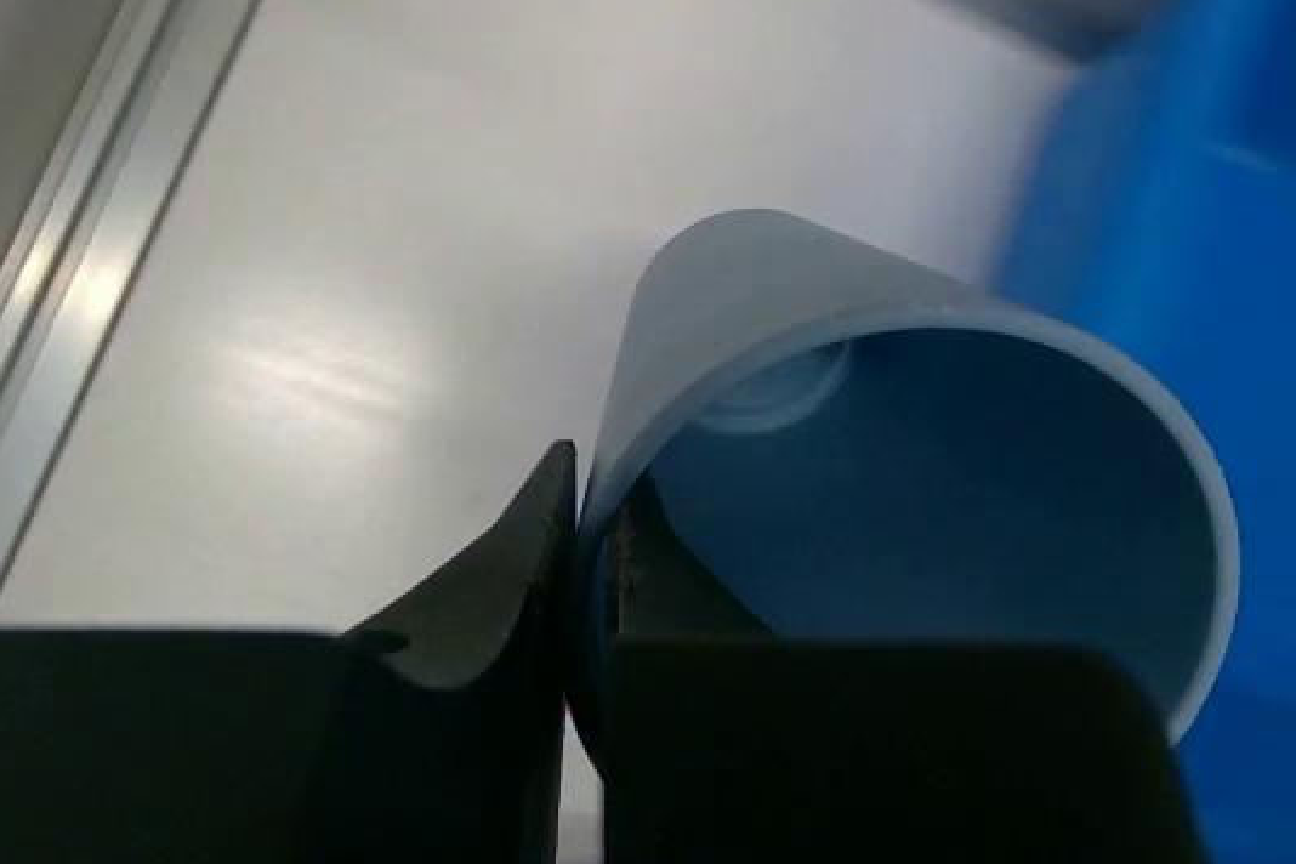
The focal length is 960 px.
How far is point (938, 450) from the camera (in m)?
0.187
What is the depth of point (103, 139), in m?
0.381
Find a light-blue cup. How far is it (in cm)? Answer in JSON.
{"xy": [896, 457], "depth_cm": 19.6}
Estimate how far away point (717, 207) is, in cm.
41.9
